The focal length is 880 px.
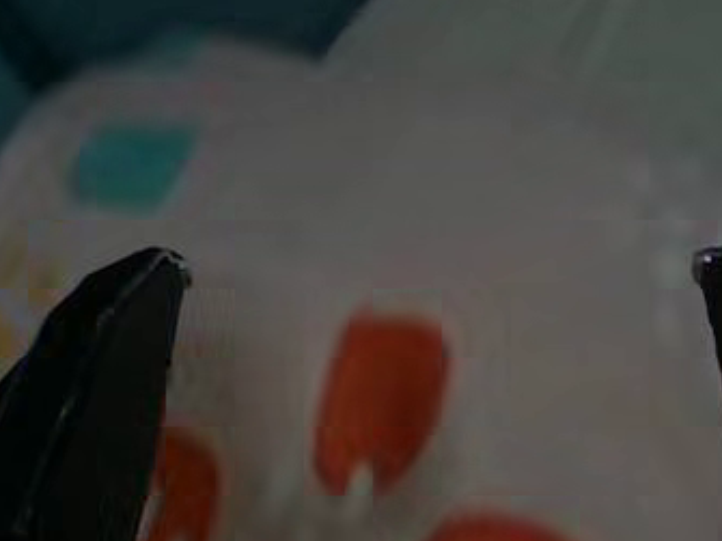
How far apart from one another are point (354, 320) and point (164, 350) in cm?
18.2

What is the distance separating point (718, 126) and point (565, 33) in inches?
4.89

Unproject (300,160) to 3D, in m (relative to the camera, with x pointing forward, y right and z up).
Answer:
(0.330, -0.023, 0.042)

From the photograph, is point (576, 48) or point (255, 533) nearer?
point (255, 533)

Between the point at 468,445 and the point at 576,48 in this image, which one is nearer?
the point at 468,445

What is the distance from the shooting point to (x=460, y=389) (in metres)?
0.278

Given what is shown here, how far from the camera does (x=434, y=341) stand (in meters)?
0.285

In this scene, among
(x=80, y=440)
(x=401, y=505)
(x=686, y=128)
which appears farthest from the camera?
(x=686, y=128)

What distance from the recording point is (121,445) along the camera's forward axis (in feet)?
0.301

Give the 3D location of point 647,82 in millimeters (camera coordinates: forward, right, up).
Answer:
(480, 159, 104)

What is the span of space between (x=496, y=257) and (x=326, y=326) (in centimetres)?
6.3

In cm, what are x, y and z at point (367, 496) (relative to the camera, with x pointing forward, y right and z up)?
(26.5, 0.2, -6.5)

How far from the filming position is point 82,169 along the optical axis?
33.8 centimetres

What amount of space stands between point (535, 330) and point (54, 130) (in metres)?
0.209

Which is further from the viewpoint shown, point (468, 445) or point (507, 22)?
point (507, 22)

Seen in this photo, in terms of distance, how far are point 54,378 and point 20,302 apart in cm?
24.3

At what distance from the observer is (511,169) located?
1.075 feet

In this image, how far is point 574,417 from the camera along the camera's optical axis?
0.893 feet

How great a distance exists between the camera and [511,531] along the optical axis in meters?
0.259

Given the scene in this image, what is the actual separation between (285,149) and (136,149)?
0.192 ft

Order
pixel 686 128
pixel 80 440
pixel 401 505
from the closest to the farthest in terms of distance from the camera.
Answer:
1. pixel 80 440
2. pixel 401 505
3. pixel 686 128

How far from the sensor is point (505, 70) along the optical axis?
523mm

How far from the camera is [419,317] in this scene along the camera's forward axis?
290mm
